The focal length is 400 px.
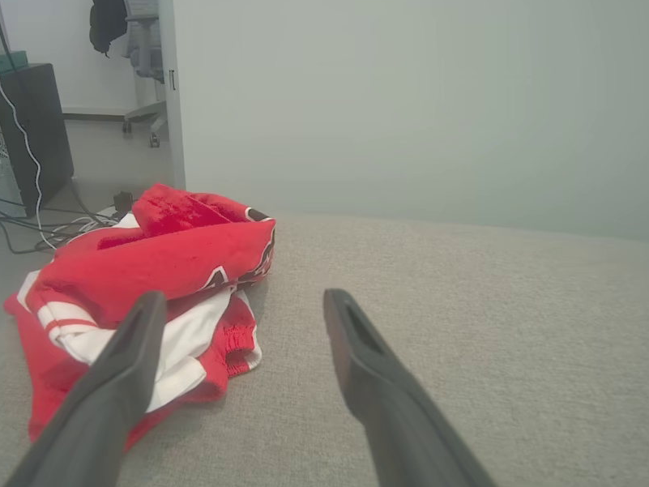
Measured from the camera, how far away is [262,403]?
0.24m

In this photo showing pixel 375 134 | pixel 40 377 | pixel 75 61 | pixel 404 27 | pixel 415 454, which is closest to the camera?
pixel 415 454

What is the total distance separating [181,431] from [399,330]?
176mm

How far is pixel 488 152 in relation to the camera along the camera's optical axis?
2.601 feet

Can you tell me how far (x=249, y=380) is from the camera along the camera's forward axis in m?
0.26

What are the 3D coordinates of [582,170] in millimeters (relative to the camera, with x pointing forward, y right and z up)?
(805, 460, 129)

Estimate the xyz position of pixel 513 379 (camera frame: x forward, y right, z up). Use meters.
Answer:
(0.284, 0.125, -0.092)

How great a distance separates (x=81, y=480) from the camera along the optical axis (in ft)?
0.17

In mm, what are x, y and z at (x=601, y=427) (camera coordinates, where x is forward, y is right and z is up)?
(259, 168, -112)

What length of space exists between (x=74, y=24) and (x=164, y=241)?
306.0 cm

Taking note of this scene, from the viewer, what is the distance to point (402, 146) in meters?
0.79

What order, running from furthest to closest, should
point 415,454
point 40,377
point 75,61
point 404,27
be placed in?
point 75,61 > point 404,27 > point 40,377 > point 415,454

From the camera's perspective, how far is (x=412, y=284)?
37.6 cm

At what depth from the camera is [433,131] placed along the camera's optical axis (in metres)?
0.78

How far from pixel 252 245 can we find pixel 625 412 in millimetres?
258

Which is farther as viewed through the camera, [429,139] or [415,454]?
[429,139]

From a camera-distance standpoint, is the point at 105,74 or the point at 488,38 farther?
the point at 105,74

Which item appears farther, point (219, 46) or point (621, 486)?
point (219, 46)

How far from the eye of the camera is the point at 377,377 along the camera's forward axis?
76 millimetres

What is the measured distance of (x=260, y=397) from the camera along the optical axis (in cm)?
24.6

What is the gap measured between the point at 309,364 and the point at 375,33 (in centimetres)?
61.5

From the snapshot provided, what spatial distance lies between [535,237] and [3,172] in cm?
139.9

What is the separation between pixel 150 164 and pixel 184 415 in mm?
1944
